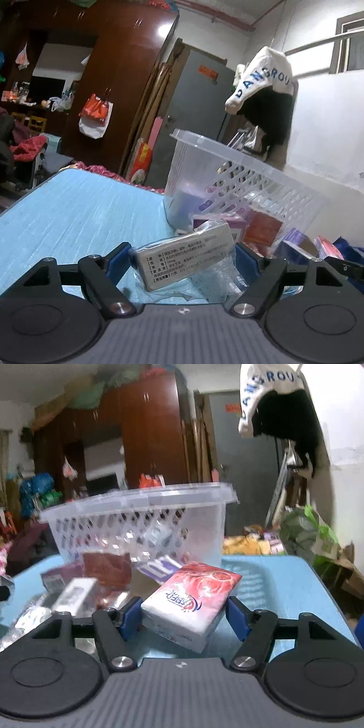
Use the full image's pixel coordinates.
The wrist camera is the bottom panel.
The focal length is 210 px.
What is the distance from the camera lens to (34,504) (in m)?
2.544

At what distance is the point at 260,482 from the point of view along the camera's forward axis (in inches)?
92.87

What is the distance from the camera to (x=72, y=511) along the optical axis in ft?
0.775

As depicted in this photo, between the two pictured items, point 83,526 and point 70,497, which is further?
point 70,497

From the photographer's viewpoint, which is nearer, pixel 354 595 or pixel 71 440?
pixel 354 595

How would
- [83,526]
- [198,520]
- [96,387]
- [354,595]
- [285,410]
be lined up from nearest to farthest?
[198,520] → [83,526] → [354,595] → [285,410] → [96,387]

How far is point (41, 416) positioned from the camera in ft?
8.072

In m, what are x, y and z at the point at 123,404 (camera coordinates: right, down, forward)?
(-0.753, -1.801, 2.135)

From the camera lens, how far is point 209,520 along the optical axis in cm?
22.2

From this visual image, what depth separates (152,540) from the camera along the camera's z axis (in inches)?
9.25

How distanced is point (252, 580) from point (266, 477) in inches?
95.52

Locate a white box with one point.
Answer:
(75,596)

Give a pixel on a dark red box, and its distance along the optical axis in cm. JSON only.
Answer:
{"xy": [106, 571], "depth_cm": 23.7}

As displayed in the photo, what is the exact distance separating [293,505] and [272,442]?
1.281 meters

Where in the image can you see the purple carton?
(159, 570)

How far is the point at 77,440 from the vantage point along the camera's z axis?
2489mm

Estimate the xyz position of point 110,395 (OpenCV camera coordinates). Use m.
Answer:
(-0.952, -1.999, 2.119)

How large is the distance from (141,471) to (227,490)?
2381 millimetres

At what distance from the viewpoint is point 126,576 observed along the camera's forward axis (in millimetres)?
238

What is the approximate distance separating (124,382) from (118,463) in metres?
1.263
